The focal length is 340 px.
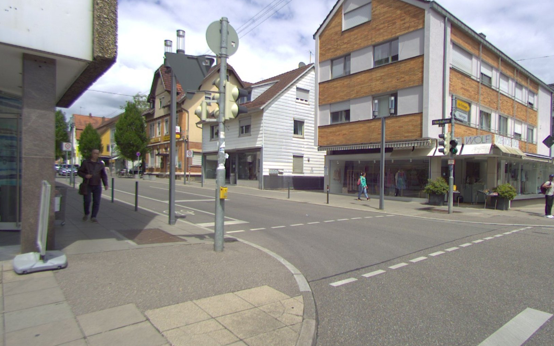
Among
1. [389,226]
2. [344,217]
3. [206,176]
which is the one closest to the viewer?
[389,226]

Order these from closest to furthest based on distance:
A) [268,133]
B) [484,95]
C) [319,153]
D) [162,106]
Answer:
[484,95] → [268,133] → [319,153] → [162,106]

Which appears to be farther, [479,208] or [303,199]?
[303,199]

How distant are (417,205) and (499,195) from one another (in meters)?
4.09

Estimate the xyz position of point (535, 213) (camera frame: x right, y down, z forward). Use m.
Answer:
(11.38, 1.71, 14.53)

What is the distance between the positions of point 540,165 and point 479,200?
8.56 m

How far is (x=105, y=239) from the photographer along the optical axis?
6382 mm

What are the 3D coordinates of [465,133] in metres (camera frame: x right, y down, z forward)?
(10.81, -2.19, 19.15)

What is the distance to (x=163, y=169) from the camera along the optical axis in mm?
41391

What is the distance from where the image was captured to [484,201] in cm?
1698

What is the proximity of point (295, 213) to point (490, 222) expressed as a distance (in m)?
6.39

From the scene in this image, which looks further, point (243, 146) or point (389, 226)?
point (243, 146)

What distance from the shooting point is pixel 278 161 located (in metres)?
26.4

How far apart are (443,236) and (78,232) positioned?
8022 millimetres

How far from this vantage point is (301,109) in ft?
91.3

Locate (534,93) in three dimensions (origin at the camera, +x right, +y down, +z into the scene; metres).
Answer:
(21.75, -6.47, 27.94)

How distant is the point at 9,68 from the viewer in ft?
19.5

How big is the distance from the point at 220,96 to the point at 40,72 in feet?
8.64

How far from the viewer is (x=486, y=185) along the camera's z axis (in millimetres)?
17751

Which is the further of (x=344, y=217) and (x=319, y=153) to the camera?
(x=319, y=153)

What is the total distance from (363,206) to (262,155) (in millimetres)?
11855

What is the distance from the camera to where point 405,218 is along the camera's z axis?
443 inches

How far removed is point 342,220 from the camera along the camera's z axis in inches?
411
